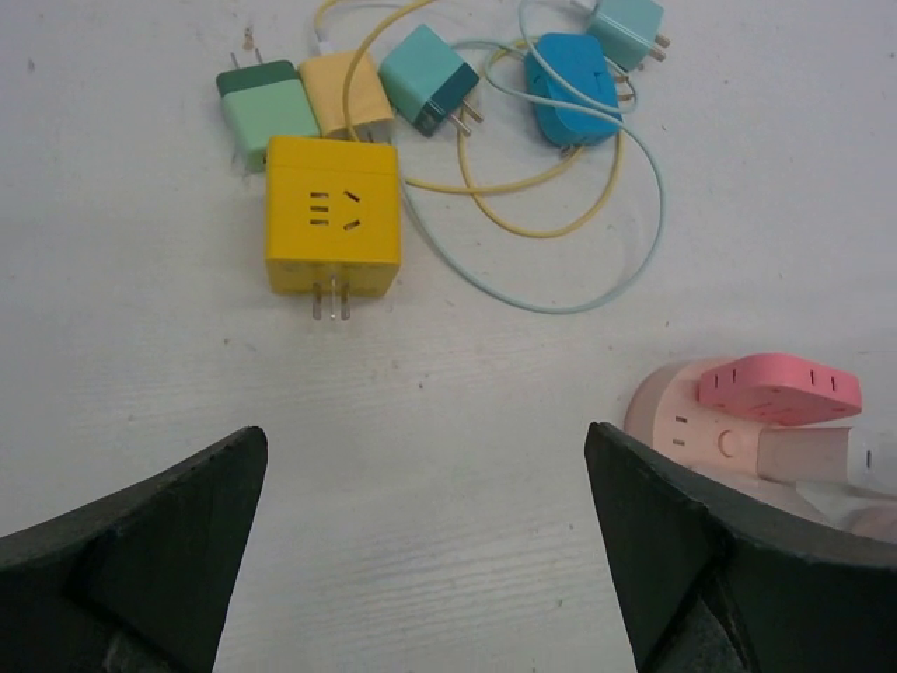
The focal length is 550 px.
So that the arms' paths don't cross, which object should the left-hand arm in the image handle, the plug or the yellow cube adapter?
(A) the yellow cube adapter
(B) the plug
Answer: A
Numbering them 1 and 2 from the right in this photo, which gets number 1, the socket or the yellow cube adapter?
(A) the yellow cube adapter
(B) the socket
Answer: B
Which vertical edge of the frame is the closest one to the plug, left or right?
(A) right
(B) left
Answer: A
After a vertical cut through the gripper's center, which piece, left or right, should I keep to get rid of the socket?
(A) right
(B) left
Answer: B
